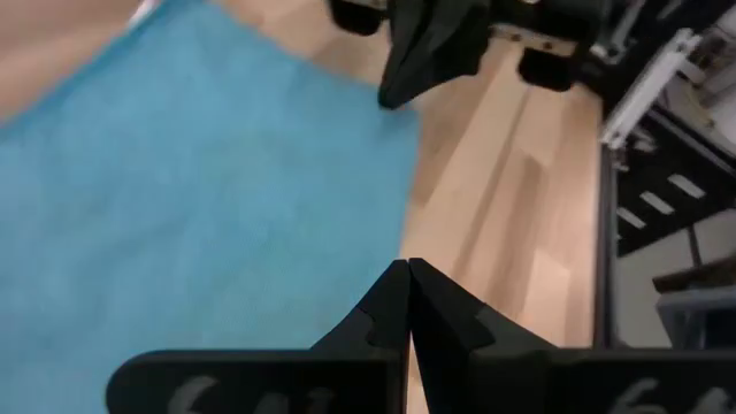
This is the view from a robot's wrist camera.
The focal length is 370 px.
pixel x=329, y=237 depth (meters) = 0.210
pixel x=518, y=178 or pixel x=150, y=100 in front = pixel x=150, y=100
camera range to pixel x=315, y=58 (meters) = 0.295
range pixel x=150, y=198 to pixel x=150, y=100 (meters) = 0.067
